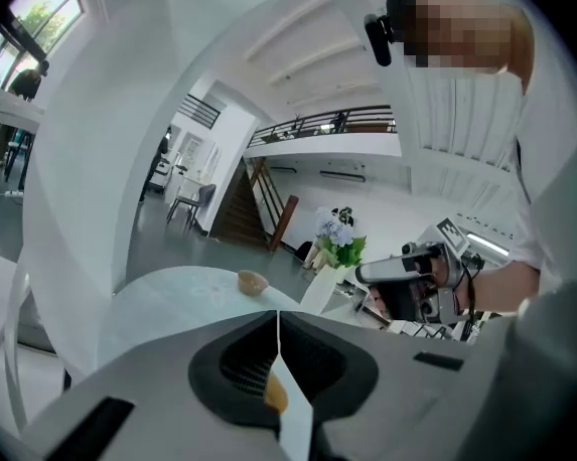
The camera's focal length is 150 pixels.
The spot at x=311, y=120 sits 3.7 m from the camera.
Of the pair the spot at x=325, y=197 and the spot at x=397, y=247, the one farther out is the spot at x=325, y=197.
From where the picture was taken, the spot at x=164, y=204 is about 2.7 m away.
The camera sees the spot at x=170, y=303 at a depth of 0.3 m.
